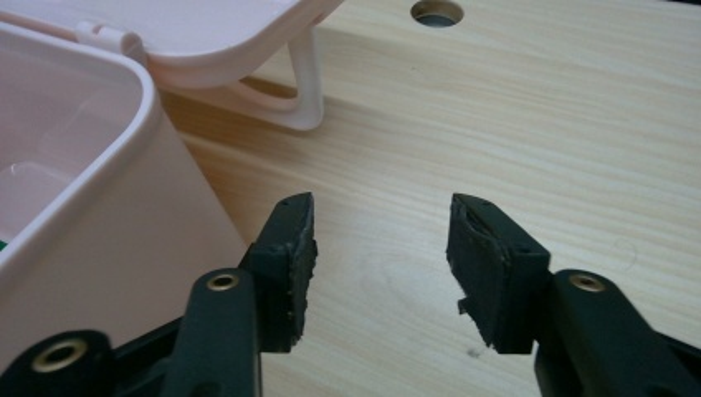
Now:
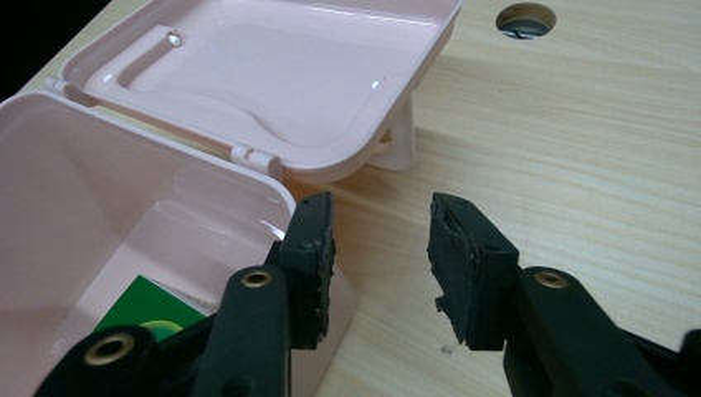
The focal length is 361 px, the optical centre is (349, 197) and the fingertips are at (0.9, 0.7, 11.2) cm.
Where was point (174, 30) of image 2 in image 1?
out of view
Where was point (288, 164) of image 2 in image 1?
[153, 52]
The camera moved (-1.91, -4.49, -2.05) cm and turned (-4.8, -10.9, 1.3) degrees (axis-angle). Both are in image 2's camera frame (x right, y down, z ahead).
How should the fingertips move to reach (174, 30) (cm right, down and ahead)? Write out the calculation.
Same point in image 1: out of view, so can't triangulate
Depth by eye ≈ 25.8 cm
Right of the camera ≈ -12.7 cm
Down from the camera ≈ -12.1 cm
Offset = (right, down, depth) − fingertips = (-12.7, -12.1, 25.8) − (0.9, 0.7, 11.2) = (-13.6, -12.8, 14.6) cm
Between the fingers? no
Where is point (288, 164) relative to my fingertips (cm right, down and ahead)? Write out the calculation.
Same point in image 1: (153, 52)
Lens distortion: small
Corrected for the turn = (153, 52) rotated by (4.8, 10.9, -1.3) degrees = (226, 33)
Parallax in y = 33 − 164 = -131 px
Pixels from centre = 33 − 197 = -164 px
Depth = (focal length × move down − pixels from centre × move ahead) ÷ parallax = (361 × (-4.49) − (-164) × (-2.05)) ÷ (-131) = (-1620.89 − 336.2) ÷ (-131) = -1957.09 ÷ (-131) = 14.9 cm
Right of the camera = (x − centre x) × depth ÷ focal length = (288 − 349) × 14.9 ÷ 361 = -2.5 cm
Down from the camera = (y − centre y) × depth ÷ focal length = (164 − 197) × 14.9 ÷ 361 = -1.4 cm
Offset = (right, down, depth) − fingertips = (-2.5, -1.4, 14.9) − (0.9, 0.7, 11.2) = (-3.4, -2.1, 3.7) cm
Between the fingers? no
